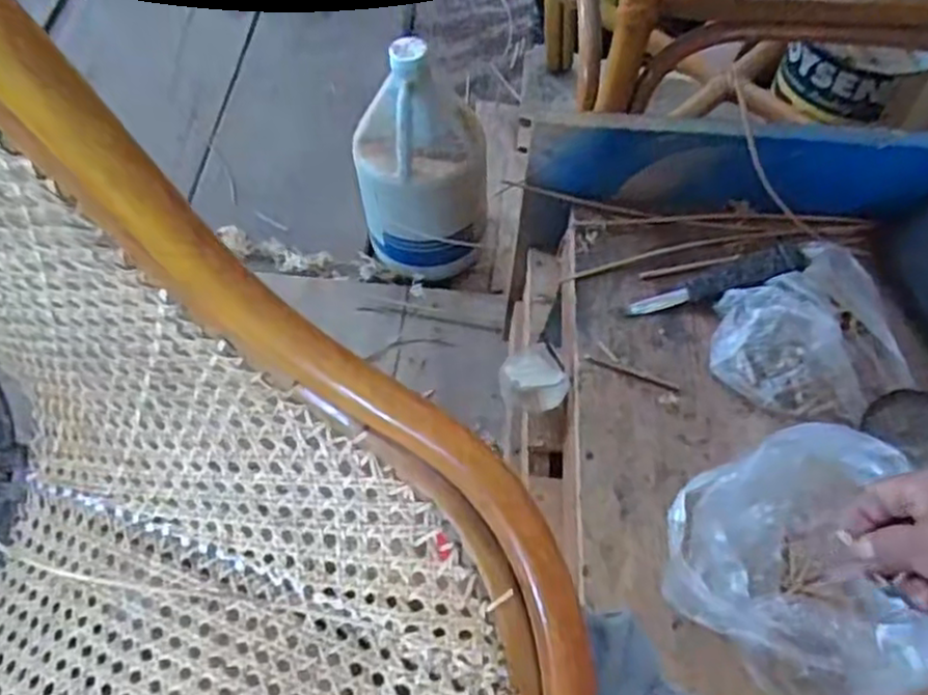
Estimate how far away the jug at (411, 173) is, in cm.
88.0
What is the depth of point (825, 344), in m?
0.538
